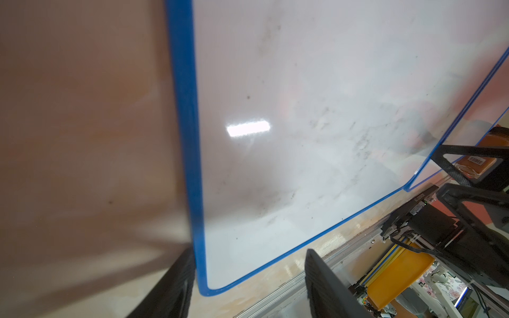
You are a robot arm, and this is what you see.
Relative to where the gripper currently aims, the blue-rimmed whiteboard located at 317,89 lies 2.7 cm to the right and 7.7 cm up.
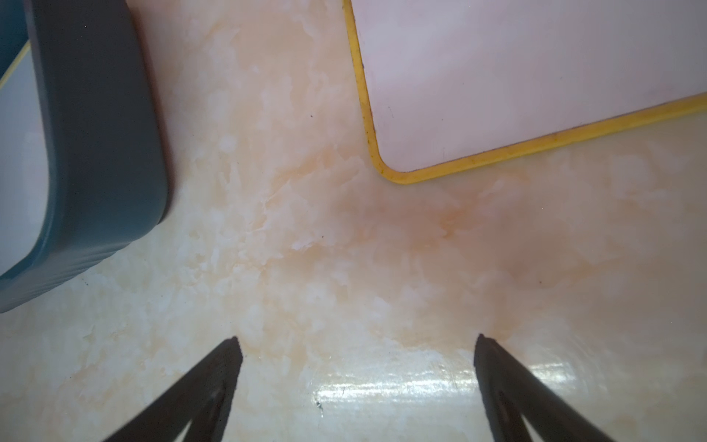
Relative to where the gripper currently aims, the whiteboard located at 484,76 lies 6.5 cm to the right and 9.1 cm up.
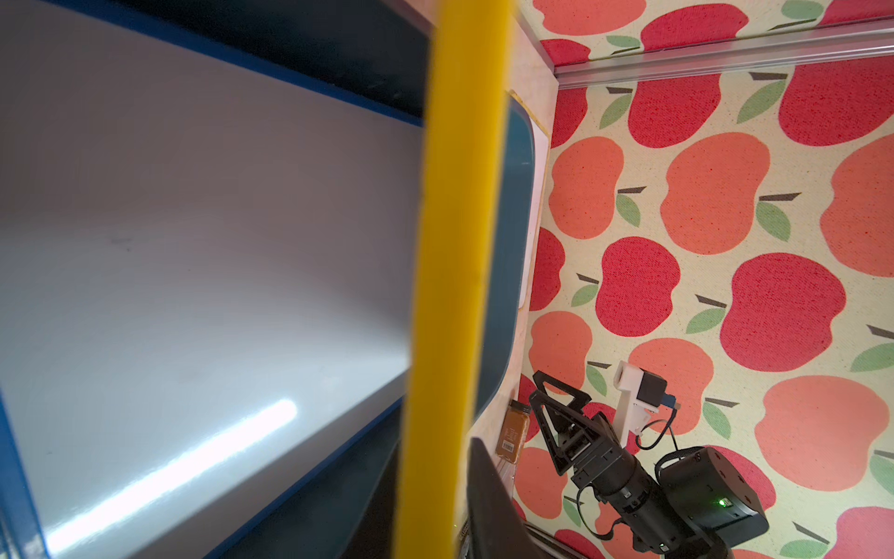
Relative to where the gripper currently aims, the thin blue strip located at 193,43 lies 8.3 cm to the left and 10.5 cm up.
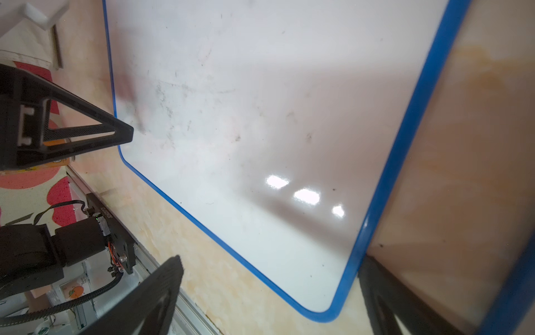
Relative to where the gripper currently aims, the whiteboard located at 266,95 lies 0.1 cm to the left and 7.2 cm up.
